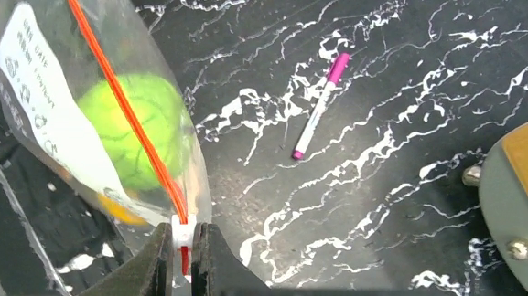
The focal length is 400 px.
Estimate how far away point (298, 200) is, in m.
0.445
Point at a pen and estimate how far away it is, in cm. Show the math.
Position in the image: (340, 62)
Edge pixels: (295, 158), (345, 53)
Span in pixels = sqrt((345 - 295)^2 + (158 - 53)^2) = 116 px
True span: about 14.0 cm
Depth = focal length * true span / span in pixels = 400 * 14.0 / 116 = 48.3 cm
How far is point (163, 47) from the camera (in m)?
0.464
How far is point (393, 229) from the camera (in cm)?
44.6
